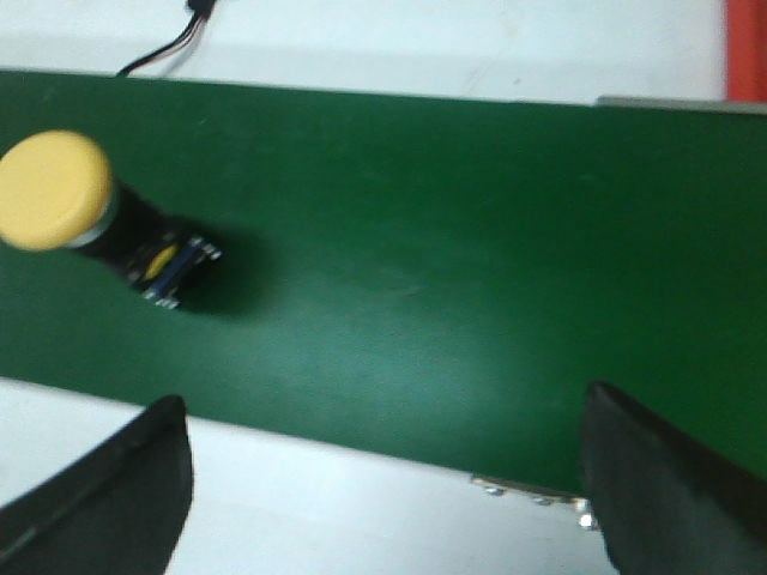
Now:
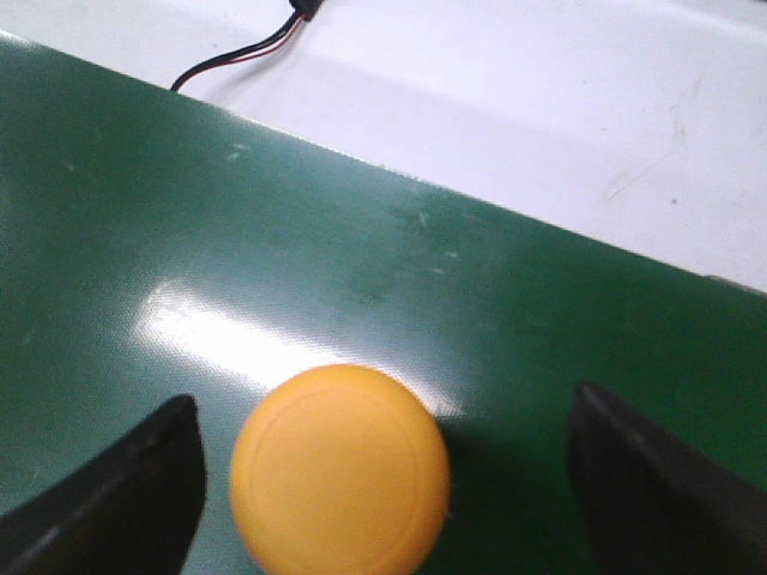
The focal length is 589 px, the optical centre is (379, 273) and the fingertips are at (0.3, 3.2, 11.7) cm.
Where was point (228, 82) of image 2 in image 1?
[161, 73]
